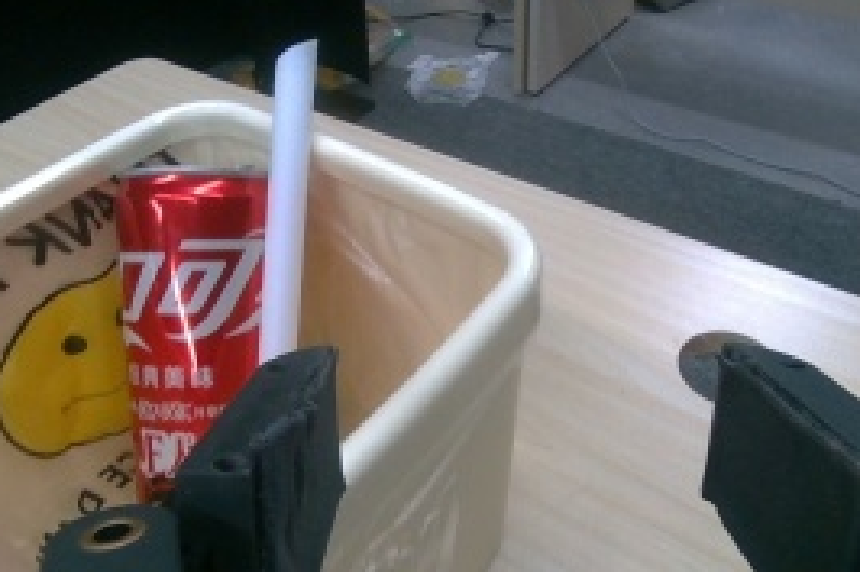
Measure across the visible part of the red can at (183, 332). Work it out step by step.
True size ~ 4.2 cm
Edges: (127, 332), (260, 332)
Size in the image = 260 - 127 = 133 px
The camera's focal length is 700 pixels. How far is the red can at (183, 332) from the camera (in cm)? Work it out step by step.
Distance = focal length * true size / size in the image = 700 * 4.2 / 133 = 22.1 cm
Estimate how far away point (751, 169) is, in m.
1.537
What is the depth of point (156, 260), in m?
0.214
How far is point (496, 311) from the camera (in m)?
0.169
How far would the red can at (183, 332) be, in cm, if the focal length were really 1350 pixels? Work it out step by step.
Distance = focal length * true size / size in the image = 1350 * 4.2 / 133 = 42.6 cm
